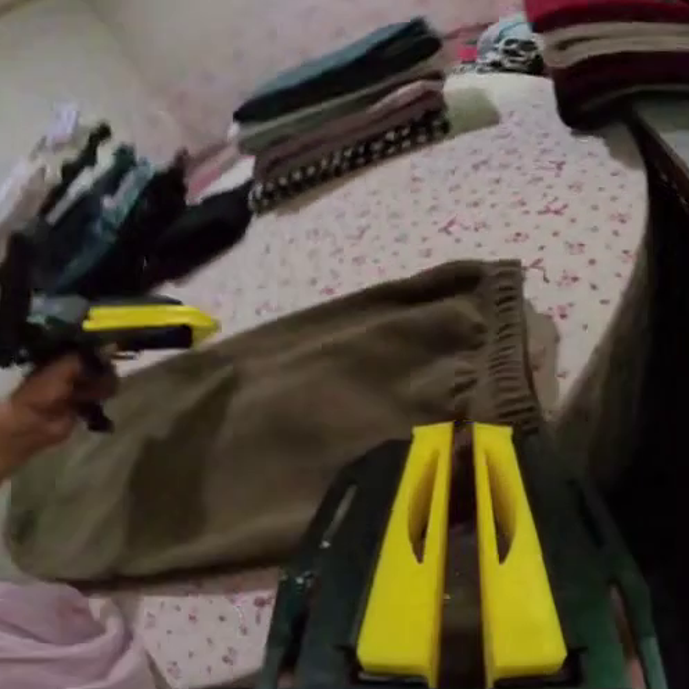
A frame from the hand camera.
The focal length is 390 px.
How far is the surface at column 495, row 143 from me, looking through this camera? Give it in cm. Approx. 50.7 cm.
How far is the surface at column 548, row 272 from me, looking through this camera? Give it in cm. Approx. 30.1 cm.
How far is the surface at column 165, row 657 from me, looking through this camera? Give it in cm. Approx. 27.8 cm.
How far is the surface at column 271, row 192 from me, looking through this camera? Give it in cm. Approx. 74.0 cm.
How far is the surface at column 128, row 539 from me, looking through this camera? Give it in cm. Approx. 37.7 cm.
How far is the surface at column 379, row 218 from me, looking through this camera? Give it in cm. Approx. 50.8 cm.
